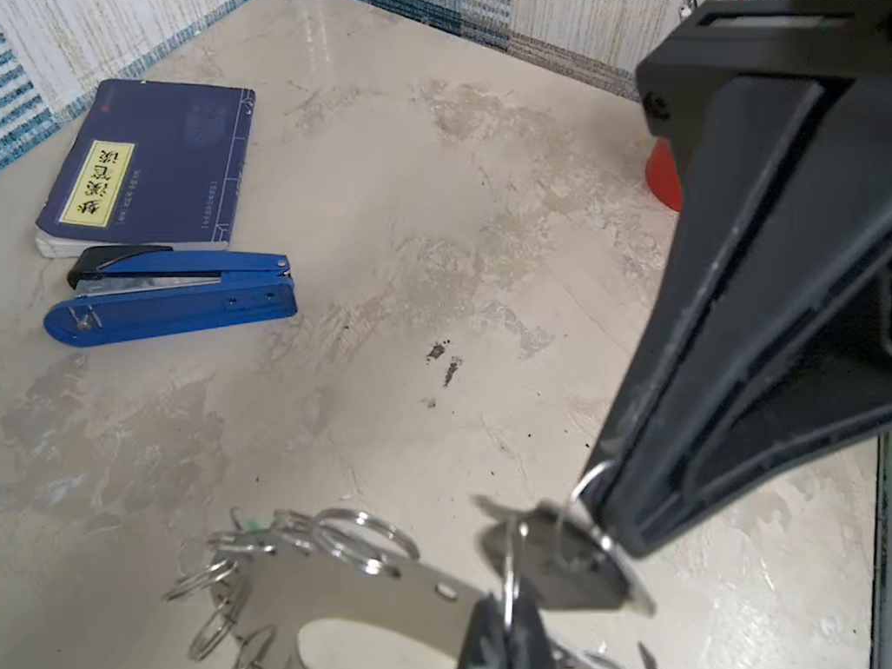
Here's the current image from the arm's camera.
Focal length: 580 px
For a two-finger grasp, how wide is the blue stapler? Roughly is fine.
6 cm or so.
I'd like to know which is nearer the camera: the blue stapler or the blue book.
The blue stapler sits closer.
